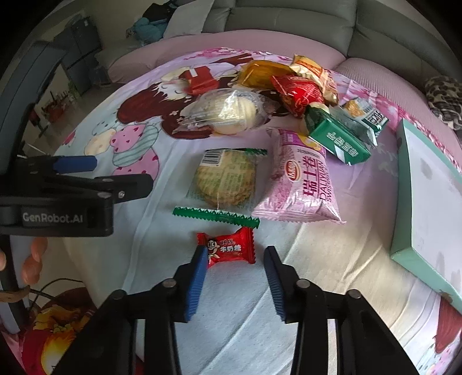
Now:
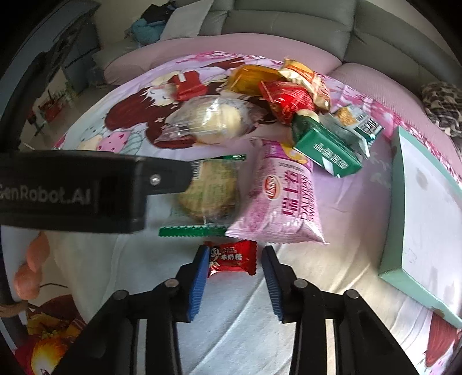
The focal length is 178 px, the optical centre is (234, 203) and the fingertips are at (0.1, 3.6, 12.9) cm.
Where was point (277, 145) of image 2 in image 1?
[293, 134]
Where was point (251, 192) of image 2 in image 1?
[274, 175]
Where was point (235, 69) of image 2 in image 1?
[245, 65]
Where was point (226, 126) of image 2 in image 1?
[244, 117]
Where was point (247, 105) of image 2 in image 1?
[261, 98]
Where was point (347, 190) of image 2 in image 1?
[358, 177]
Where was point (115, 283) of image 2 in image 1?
[136, 269]
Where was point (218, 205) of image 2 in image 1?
[233, 193]
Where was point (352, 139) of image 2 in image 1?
[360, 130]
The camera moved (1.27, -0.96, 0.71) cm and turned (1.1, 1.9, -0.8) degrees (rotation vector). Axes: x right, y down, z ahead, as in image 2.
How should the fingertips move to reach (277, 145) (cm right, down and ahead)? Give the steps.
Same point in image 1: (293, 134)
Lens distortion: too large to triangulate
Estimated depth ≈ 13.6 cm
Right of the camera ≈ 3.5 cm
Down from the camera ≈ -4.8 cm
Offset = (right, down, depth) − fingertips = (3.5, -4.8, 13.6) − (0.1, 3.6, 12.9) = (3.4, -8.4, 0.7) cm
Between the fingers? no
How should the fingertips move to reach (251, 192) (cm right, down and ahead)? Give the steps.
Same point in image 1: (274, 175)
Lens distortion: small
Without the rotation = (274, 175) rotated by (-1.1, -1.9, 0.8) degrees = (268, 179)
Disparity in x = 268 − 251 = 17 px
Pixels from centre = 268 − 234 = 34 px
Depth = (focal length × move right − pixels from centre × move ahead) ÷ disparity = (178 × 1.27 − 34 × 0.71) ÷ 17 = (226.06 − 24.14) ÷ 17 = 201.92 ÷ 17 = 11.9 cm
Right of the camera = (x − centre x) × depth ÷ focal length = (251 − 234) × 11.9 ÷ 178 = 1.1 cm
Down from the camera = (y − centre y) × depth ÷ focal length = (192 − 203) × 11.9 ÷ 178 = -0.7 cm
Offset = (right, down, depth) − fingertips = (1.1, -0.7, 11.9) − (0.1, 3.6, 12.9) = (1.0, -4.3, -1.0) cm
Between the fingers? no
